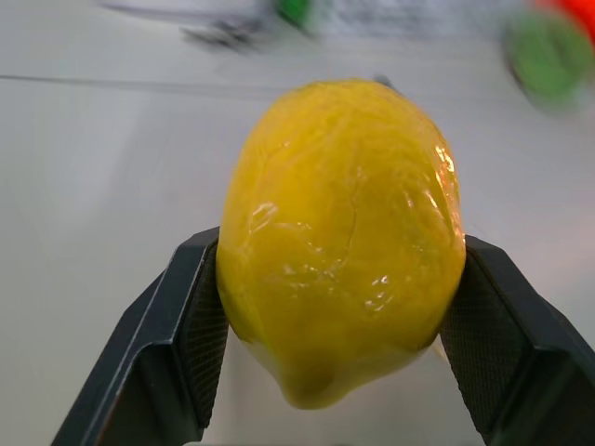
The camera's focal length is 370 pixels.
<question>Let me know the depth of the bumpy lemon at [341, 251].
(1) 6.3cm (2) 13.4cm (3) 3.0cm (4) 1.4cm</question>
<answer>(1) 6.3cm</answer>
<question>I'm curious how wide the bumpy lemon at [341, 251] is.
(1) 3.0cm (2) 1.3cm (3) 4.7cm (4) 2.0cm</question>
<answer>(3) 4.7cm</answer>
